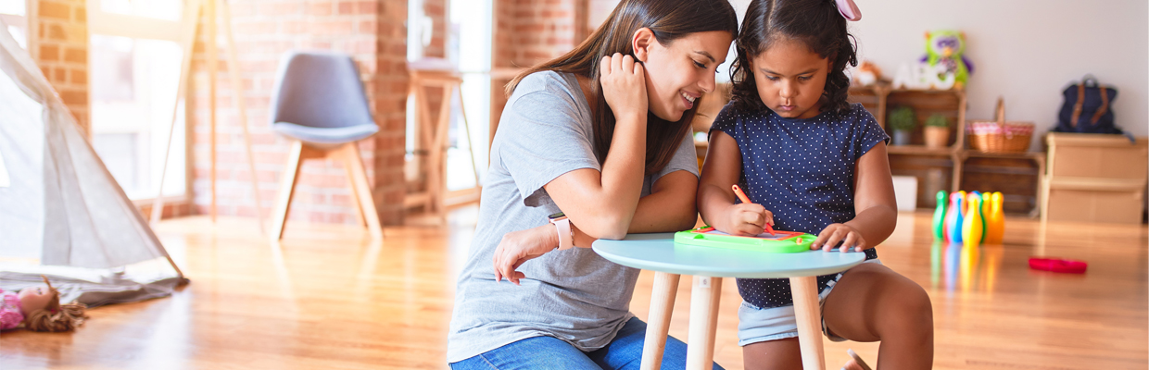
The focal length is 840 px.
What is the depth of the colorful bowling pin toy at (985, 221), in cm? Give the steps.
Edges: (985, 192), (984, 243)
Actual size ≈ 24.0 cm
Size in pixels = √((985 − 984)² + (243 − 192)²) = 51 px
Distance from the camera = focal length × actual size / size in pixels = 840 × 24.0 / 51 = 395.3 cm
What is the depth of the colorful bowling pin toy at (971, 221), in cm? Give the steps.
Edges: (973, 192), (973, 245)
Actual size ≈ 24.5 cm
Size in pixels = 245 − 192 = 53 px
Distance from the camera = focal length × actual size / size in pixels = 840 × 24.5 / 53 = 388.3 cm
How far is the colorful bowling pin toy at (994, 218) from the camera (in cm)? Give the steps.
Edges: (992, 192), (994, 244)
Actual size ≈ 24.6 cm
Size in pixels = √((994 − 992)² + (244 − 192)²) = 52 px
Distance from the camera = focal length × actual size / size in pixels = 840 × 24.6 / 52 = 397.4 cm
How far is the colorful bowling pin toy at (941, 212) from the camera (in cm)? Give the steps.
Edges: (942, 190), (937, 240)
Actual size ≈ 24.9 cm
Size in pixels = √((942 − 937)² + (240 − 190)²) = 50 px
Distance from the camera = focal length × actual size / size in pixels = 840 × 24.9 / 50 = 418.3 cm
